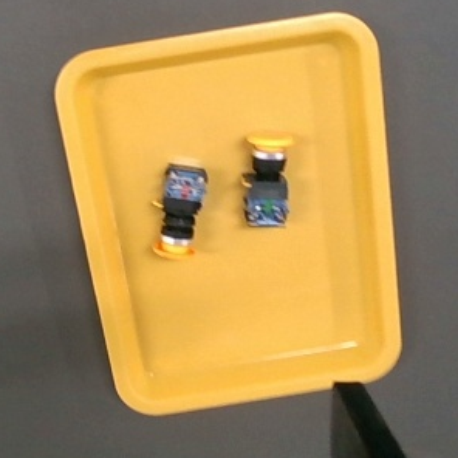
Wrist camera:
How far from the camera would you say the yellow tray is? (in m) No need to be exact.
0.57 meters

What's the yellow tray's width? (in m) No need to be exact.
0.27 meters

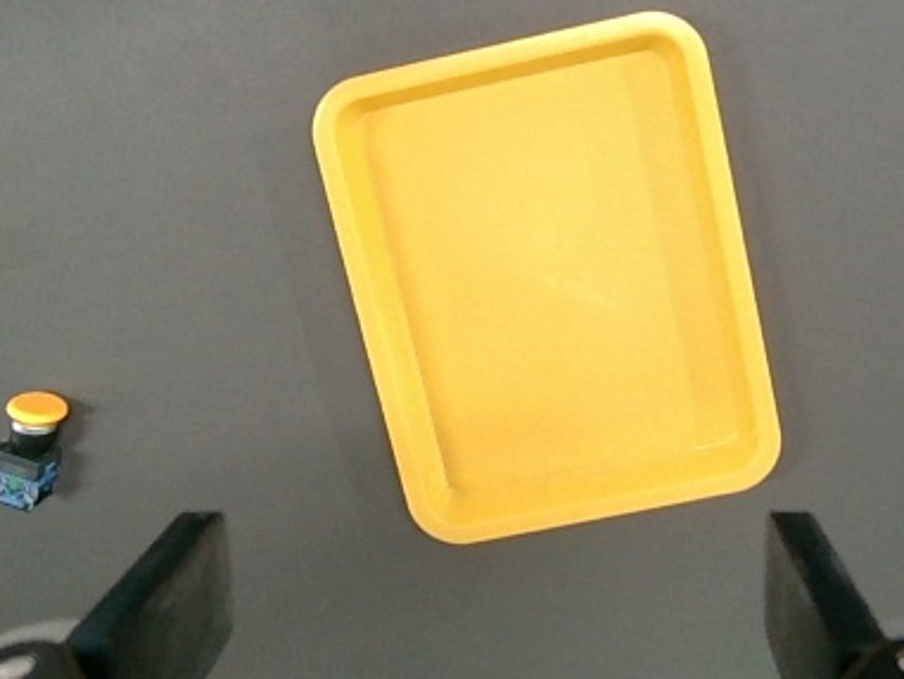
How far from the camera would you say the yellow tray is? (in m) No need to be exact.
0.64 meters

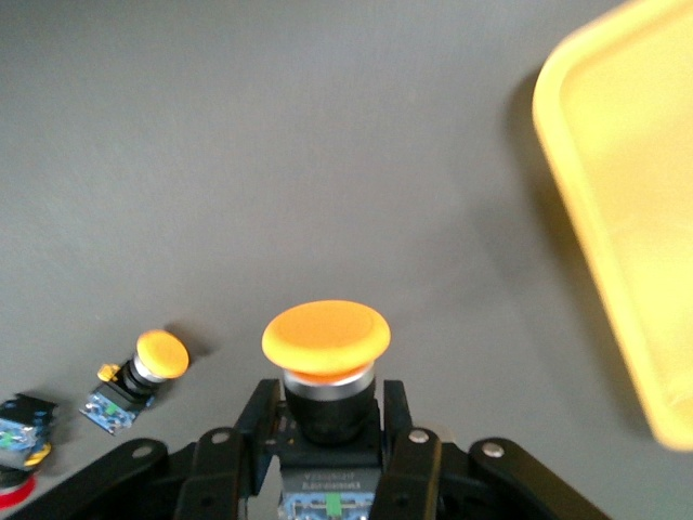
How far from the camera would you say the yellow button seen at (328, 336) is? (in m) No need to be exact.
0.12 meters

